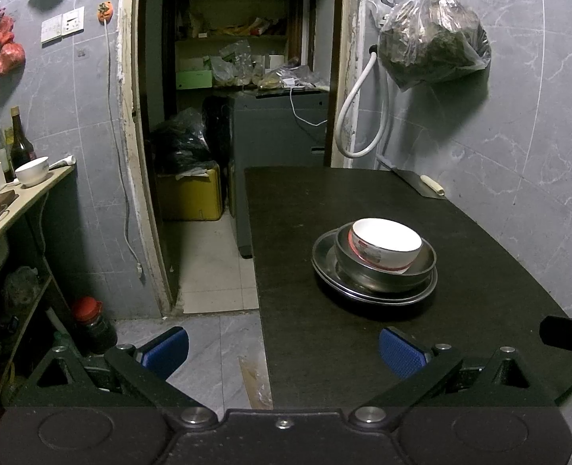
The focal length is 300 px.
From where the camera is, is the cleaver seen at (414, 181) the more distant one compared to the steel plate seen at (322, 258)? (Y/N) Y.
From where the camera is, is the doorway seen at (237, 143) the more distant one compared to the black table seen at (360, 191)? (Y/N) Y.
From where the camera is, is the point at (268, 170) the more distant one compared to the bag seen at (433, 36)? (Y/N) Y.
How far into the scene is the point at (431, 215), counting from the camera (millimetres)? 567 mm.
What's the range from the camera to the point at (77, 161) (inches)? 32.5 in.
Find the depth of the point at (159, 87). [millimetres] 1773 mm.
